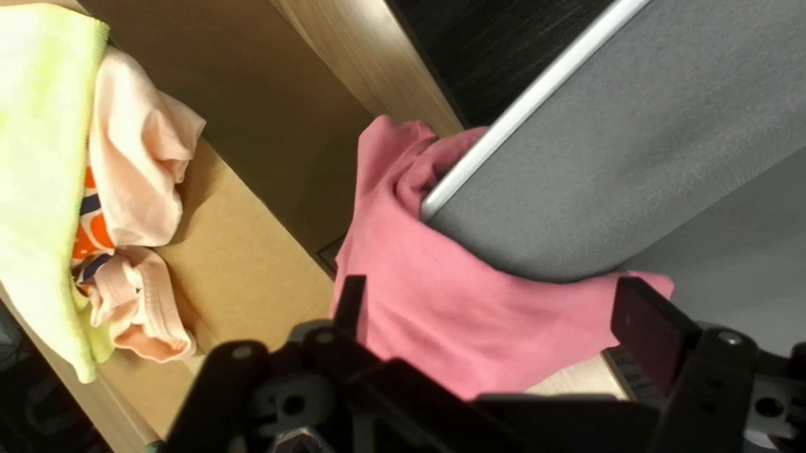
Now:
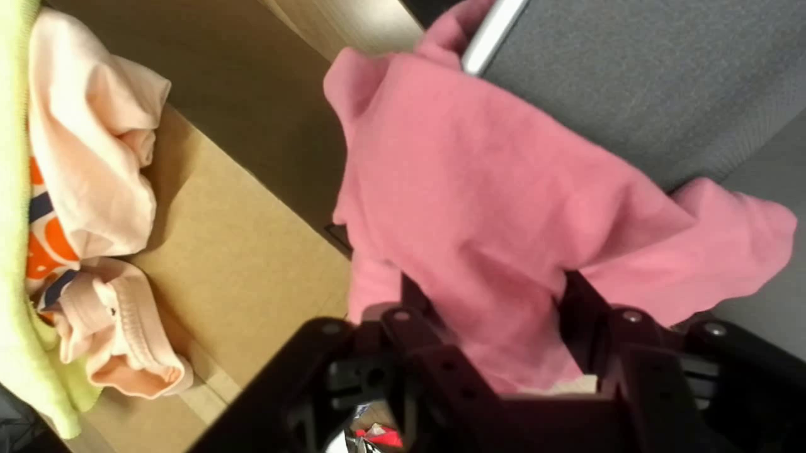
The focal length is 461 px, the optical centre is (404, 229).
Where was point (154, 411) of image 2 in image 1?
[158, 369]
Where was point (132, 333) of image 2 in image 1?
[152, 311]
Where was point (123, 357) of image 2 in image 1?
[141, 326]
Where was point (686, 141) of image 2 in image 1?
[550, 275]
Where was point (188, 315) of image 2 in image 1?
[198, 299]
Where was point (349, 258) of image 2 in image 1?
[333, 279]
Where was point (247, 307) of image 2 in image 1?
[247, 302]
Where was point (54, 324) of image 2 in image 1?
[88, 295]
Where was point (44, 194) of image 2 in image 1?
[94, 195]
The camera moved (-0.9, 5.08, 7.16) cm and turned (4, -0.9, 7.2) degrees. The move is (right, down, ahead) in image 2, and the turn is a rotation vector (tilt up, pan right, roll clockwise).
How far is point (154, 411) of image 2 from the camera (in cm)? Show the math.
In image 1: (158, 369)
Lens distortion: small
Corrected for the turn = (158, 369) rotated by (-4, 0.9, -7.2) degrees = (183, 434)
Parallax in x = 183 - 154 = 29 px
Pixels from centre = 183 - 404 = -221 px
Depth = (focal length · move right - pixels from centre · move ahead) / parallax = (461 · (-0.9) - (-221) · 7.16) / 29 = (-414.9 - (-1582.36)) / 29 = 1167.46 / 29 = 40.3 cm
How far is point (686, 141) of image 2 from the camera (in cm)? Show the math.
In image 1: (550, 275)
Lens distortion: small
Corrected for the turn = (550, 275) rotated by (-4, 0.9, -7.2) degrees = (566, 289)
Parallax in y = 289 - 141 = 148 px
Pixels from centre = 289 - 229 = 60 px
Depth = (focal length · move down - pixels from centre · move ahead) / parallax = (461 · 5.08 - 60 · 7.16) / 148 = (2341.88 - 429.6) / 148 = 1912.28 / 148 = 12.9 cm
